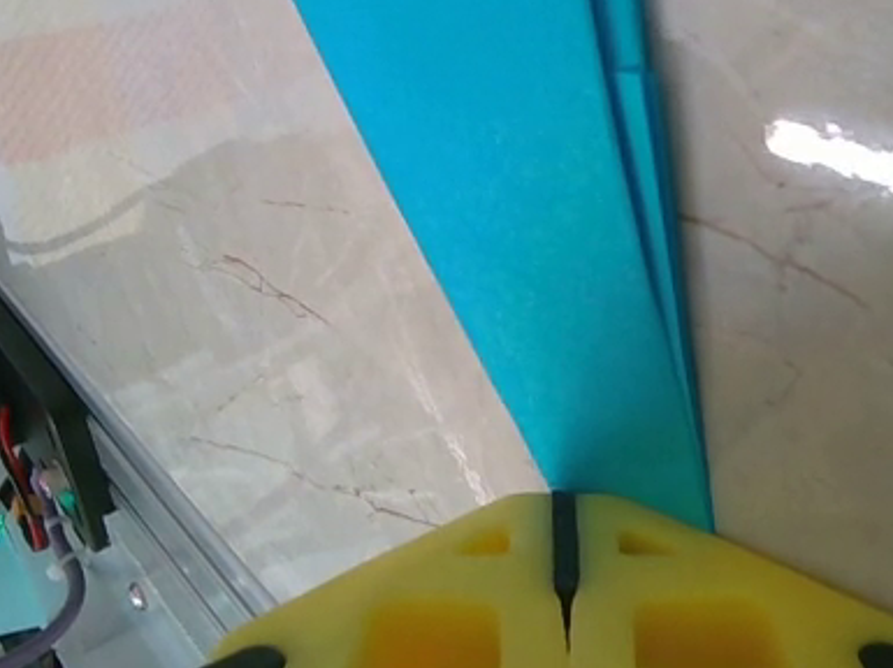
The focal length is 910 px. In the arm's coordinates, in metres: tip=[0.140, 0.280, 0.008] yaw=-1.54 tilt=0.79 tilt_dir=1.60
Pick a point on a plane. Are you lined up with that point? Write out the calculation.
Plane: at (451, 61)
Where the gripper would land if lowered vertically: (591, 529)
Error right in the image ≈ -0.014 m
Error up in the image ≈ 0.048 m
Image right, in the arm's axes = (cos(yaw), sin(yaw)) = (cos(-1.54), sin(-1.54)) = (0.031, -1.000)
Image up, in the arm's axes = (-sin(yaw), cos(yaw)) = (1.000, 0.031)
Move = error right × image right + error up × image up = -0.014 × (0.031, -1.000) + 0.048 × (1.000, 0.031) = (0.048, 0.015) m
New position = tip + move = (0.140, 0.280) + (0.048, 0.015) = (0.188, 0.295) m
Distance to move = √(0.048² + 0.015²) = 0.050 m
Lined up (within 0.02 m)? 0.050 ≥ 0.02, so no
